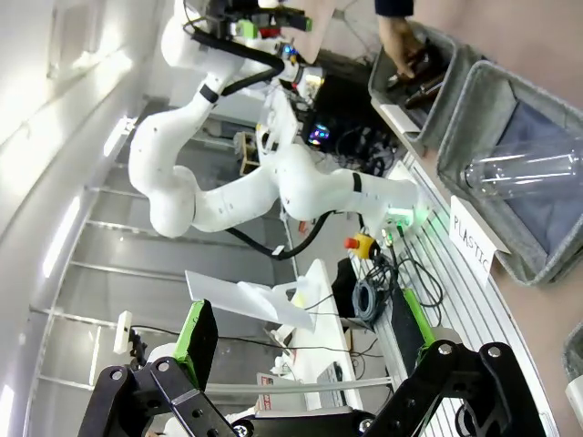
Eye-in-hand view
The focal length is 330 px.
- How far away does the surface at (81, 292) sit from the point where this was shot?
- Approx. 9.7ft.
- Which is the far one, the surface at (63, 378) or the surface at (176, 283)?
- The surface at (176, 283).
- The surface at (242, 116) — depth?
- Approx. 18.9ft.
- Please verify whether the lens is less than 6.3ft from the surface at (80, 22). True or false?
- False.
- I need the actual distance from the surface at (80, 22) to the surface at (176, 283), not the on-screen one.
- Approx. 10.6ft.
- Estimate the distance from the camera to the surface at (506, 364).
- Approx. 0.3ft.
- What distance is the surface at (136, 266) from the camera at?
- Approx. 11.4ft.
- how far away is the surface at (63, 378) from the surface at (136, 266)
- Approx. 5.1ft.
